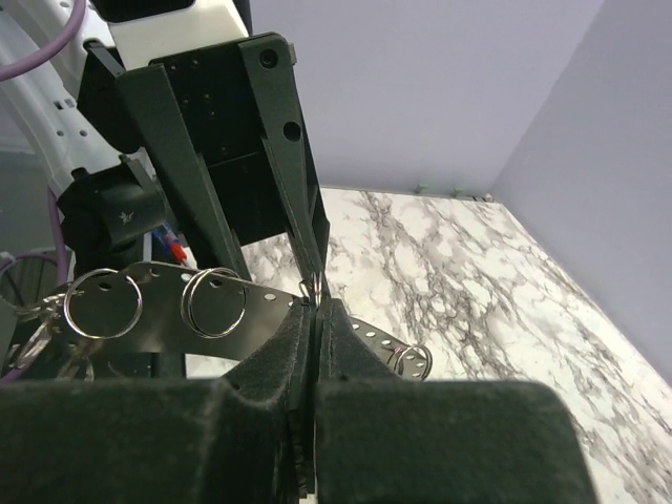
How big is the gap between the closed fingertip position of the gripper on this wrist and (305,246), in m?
0.034

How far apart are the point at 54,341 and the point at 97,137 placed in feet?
0.987

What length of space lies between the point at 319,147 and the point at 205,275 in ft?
2.188

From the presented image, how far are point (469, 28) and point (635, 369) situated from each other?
0.627 m

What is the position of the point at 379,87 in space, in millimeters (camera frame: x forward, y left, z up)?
(734, -72, 299)

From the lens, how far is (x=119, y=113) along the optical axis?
11.35 inches

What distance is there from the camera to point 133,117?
0.168m

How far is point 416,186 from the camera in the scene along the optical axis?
3.033ft

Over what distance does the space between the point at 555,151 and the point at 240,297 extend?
871 millimetres

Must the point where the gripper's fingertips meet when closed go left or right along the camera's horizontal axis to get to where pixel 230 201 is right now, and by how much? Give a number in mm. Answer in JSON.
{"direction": "left", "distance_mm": 50}

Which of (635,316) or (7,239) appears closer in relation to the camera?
(7,239)

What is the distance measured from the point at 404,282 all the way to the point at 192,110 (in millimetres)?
496

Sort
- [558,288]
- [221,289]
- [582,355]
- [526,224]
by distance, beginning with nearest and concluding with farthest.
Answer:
1. [221,289]
2. [582,355]
3. [558,288]
4. [526,224]

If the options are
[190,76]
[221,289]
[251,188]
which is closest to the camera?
[221,289]

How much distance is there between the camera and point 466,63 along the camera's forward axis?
0.751m

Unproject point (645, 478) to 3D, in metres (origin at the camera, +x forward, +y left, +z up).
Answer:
(0.497, -0.373, -0.272)

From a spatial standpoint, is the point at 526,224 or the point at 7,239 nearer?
the point at 7,239

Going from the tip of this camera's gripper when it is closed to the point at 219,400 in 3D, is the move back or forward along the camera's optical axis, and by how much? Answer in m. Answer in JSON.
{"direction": "back", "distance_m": 0.112}

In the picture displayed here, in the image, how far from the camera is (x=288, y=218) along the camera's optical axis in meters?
0.175

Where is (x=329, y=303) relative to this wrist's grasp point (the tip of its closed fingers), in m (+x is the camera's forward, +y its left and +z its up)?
(-0.014, -0.003, 0.003)

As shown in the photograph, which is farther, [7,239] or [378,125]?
[378,125]

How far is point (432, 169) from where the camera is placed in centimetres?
90.4

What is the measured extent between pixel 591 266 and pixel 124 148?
0.800 metres

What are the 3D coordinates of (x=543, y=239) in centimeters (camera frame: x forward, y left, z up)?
(87.1, -43.4, 3.2)

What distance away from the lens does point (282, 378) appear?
7.7 centimetres

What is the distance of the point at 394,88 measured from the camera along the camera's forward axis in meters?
0.744

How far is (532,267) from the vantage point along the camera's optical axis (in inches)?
30.97
